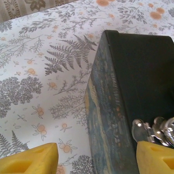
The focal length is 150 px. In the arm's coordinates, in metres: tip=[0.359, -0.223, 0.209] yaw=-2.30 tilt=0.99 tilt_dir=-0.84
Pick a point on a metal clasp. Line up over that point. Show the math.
Metal clasp: at (155, 130)
Where the gripper would land: (80, 169)
Offset right in the picture ~ 0.048 m
Offset up in the picture ~ 0.016 m
Picture right, in the arm's axes = (cos(yaw), sin(yaw)) = (cos(-2.30), sin(-2.30)) = (-0.666, -0.746)
Picture up, in the arm's axes = (-sin(yaw), cos(yaw)) = (0.746, -0.666)
Move = offset right * picture right + offset up * picture up = 0.048 * (-0.666, -0.746) + 0.016 * (0.746, -0.666) = (-0.020, -0.046) m
New position = tip + move = (0.359, -0.223) + (-0.020, -0.046) = (0.339, -0.269) m
Distance to move = sqrt((-0.020)**2 + (-0.046)**2) = 0.050 m
Lined up to begin with (within 0.02 m)? 0.050 >= 0.02, so no
